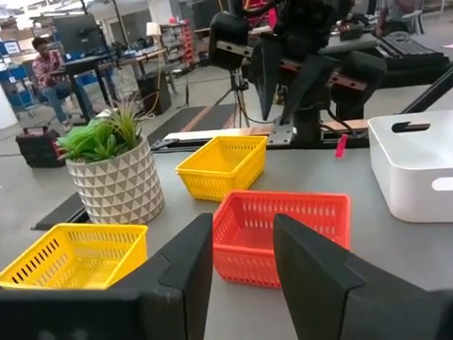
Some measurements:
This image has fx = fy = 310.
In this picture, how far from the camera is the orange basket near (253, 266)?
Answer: 31.8 centimeters
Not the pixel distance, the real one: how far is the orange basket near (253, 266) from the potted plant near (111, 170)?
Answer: 25.0 centimeters
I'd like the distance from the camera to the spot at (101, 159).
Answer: 45.1 centimeters
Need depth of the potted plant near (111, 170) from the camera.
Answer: 43.9 centimeters
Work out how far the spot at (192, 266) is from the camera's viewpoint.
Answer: 6.7 centimeters
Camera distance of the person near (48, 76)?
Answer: 342.6 centimeters
